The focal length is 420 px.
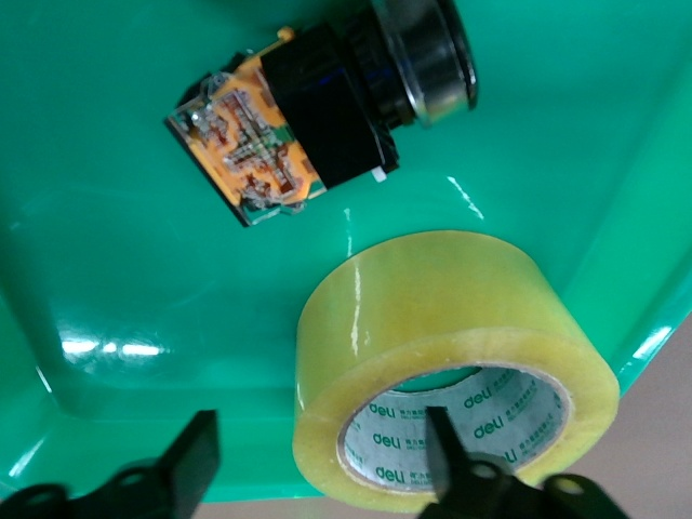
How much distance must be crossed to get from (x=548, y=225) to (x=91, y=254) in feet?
0.53

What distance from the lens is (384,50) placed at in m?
0.09

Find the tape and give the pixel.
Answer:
[454, 406]

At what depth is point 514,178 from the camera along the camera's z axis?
13.7 cm

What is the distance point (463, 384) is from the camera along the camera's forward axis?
201 mm

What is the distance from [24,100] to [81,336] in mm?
92

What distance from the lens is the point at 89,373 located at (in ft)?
0.58

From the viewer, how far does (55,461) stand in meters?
0.18

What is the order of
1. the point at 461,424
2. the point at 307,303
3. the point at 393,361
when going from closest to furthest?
the point at 393,361, the point at 307,303, the point at 461,424

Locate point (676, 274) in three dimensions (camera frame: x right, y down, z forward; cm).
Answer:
(11.0, 0.3, 14.0)

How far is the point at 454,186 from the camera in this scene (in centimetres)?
13.7

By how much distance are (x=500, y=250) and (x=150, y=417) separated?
0.17 meters

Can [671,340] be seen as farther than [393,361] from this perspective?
Yes

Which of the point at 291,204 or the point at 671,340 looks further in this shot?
the point at 671,340

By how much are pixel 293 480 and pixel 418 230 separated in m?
0.13

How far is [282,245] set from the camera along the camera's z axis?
0.479 ft

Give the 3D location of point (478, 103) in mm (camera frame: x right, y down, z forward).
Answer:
(37, -47, 120)

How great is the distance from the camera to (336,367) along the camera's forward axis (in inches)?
4.95
